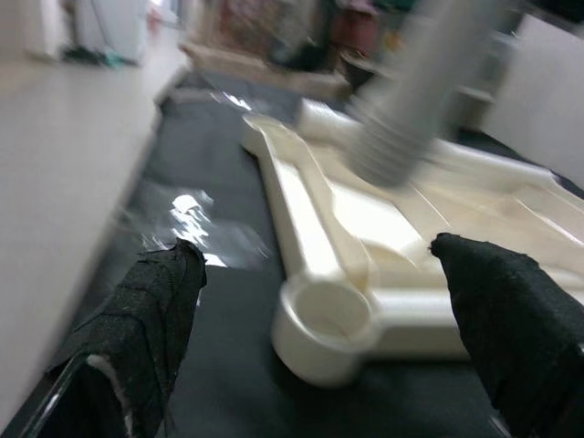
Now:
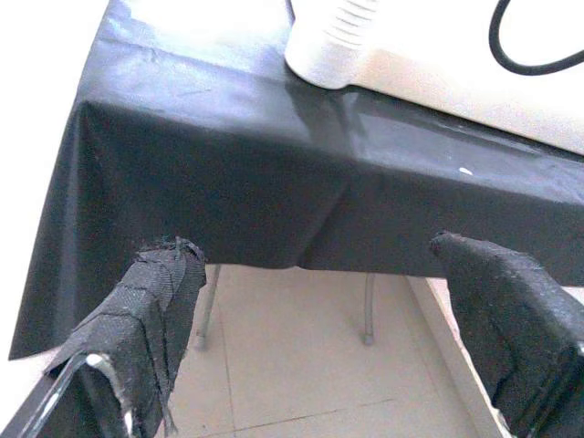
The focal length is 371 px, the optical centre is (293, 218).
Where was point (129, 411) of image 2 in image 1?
on the gripper
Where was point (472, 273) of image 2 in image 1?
on the gripper
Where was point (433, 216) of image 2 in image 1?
out of view
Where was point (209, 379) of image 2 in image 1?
out of view
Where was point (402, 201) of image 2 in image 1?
out of view
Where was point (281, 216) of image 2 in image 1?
out of view
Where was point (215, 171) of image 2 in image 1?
out of view
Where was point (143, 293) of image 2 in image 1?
on the gripper
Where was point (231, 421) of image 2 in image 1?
out of view
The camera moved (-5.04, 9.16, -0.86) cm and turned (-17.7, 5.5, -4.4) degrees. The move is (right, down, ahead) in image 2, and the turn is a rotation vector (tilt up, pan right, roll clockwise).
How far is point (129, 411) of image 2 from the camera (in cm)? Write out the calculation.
Same point in image 1: it moves with the camera, so can't triangulate
Depth by eye ~ 6.3 cm
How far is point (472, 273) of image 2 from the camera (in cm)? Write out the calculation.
Same point in image 1: it moves with the camera, so can't triangulate
Depth by eye ~ 8.6 cm
